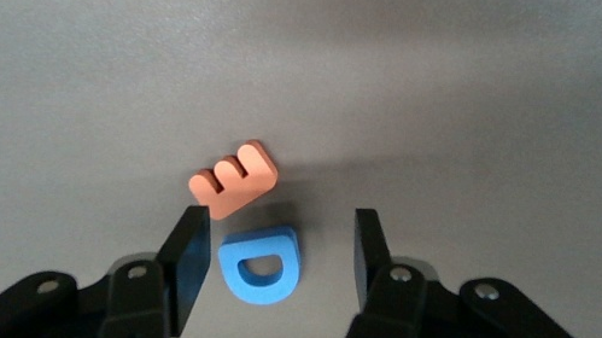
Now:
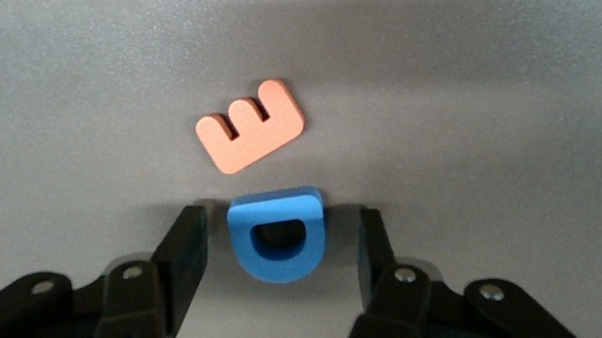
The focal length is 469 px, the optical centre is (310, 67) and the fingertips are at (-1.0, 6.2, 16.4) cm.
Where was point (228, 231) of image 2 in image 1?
[219, 264]
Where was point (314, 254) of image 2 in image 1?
[290, 280]
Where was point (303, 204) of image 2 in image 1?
[279, 242]
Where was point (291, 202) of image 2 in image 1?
[269, 241]
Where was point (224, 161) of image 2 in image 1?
[213, 209]
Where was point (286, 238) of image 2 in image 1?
[266, 269]
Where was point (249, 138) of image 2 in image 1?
[232, 191]
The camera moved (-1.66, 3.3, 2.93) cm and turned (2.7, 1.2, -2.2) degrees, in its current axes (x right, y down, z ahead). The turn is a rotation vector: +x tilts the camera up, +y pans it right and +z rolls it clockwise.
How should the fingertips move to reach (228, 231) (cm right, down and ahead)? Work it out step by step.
In image 1: (219, 264)
Lens distortion: small
Without the rotation = (219, 264) rotated by (-2.7, -1.2, 2.2) degrees = (199, 288)
Parallax in y = 288 - 231 = 57 px
Pixels from centre = 288 - 67 = 221 px
Depth = (focal length * move down - pixels from centre * move ahead) / parallax = (469 * 3.3 - 221 * 2.93) / 57 = (1547.7 - 647.53) / 57 = 900.17 / 57 = 15.8 cm
Right of the camera = (x - centre x) * depth / focal length = (228 - 310) * 15.8 / 469 = -2.8 cm
Down from the camera = (y - centre y) * depth / focal length = (231 - 67) * 15.8 / 469 = 5.5 cm
From the fingertips = (right, down, depth) - fingertips = (-2.8, 5.5, 15.8) - (-1.0, 6.2, 16.4) = (-1.8, -0.7, -0.6) cm
Between the fingers? yes
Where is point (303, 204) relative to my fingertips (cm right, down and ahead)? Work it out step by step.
In image 1: (279, 242)
Lens distortion: small
Without the rotation = (279, 242) rotated by (-2.7, -1.2, 2.2) degrees = (261, 266)
Parallax in y = 266 - 204 = 62 px
Pixels from centre = 266 - 67 = 199 px
Depth = (focal length * move down - pixels from centre * move ahead) / parallax = (469 * 3.3 - 199 * 2.93) / 62 = (1547.7 - 583.07) / 62 = 964.63 / 62 = 15.6 cm
Right of the camera = (x - centre x) * depth / focal length = (303 - 310) * 15.6 / 469 = -0.2 cm
Down from the camera = (y - centre y) * depth / focal length = (204 - 67) * 15.6 / 469 = 4.6 cm
From the fingertips = (right, down, depth) - fingertips = (-0.2, 4.6, 15.6) - (-1.0, 6.2, 16.4) = (0.8, -1.6, -0.8) cm
Between the fingers? maybe
